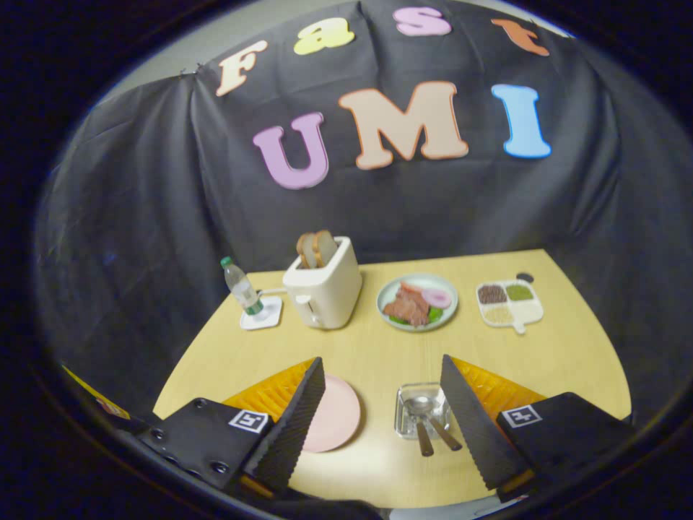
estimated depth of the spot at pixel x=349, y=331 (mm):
567
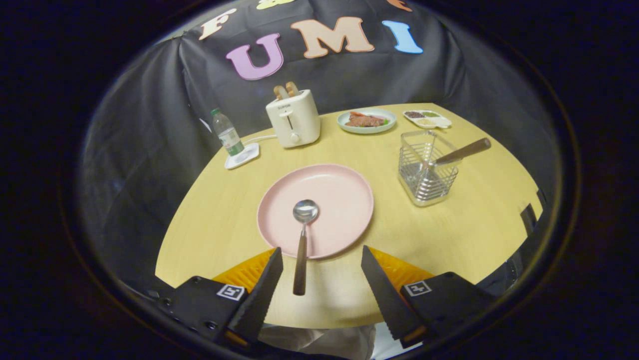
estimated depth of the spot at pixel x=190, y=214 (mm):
368
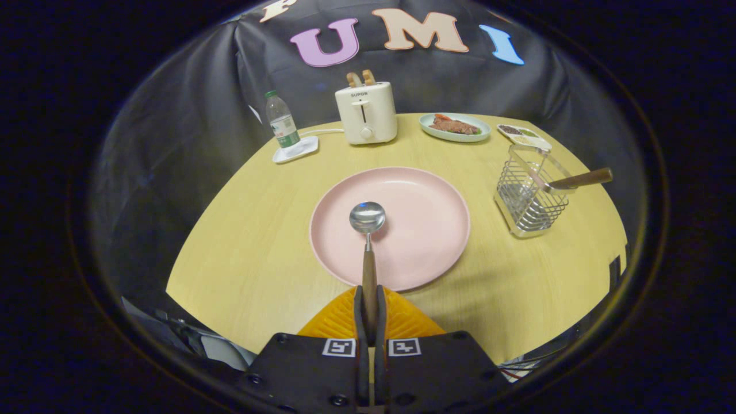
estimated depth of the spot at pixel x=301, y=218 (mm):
300
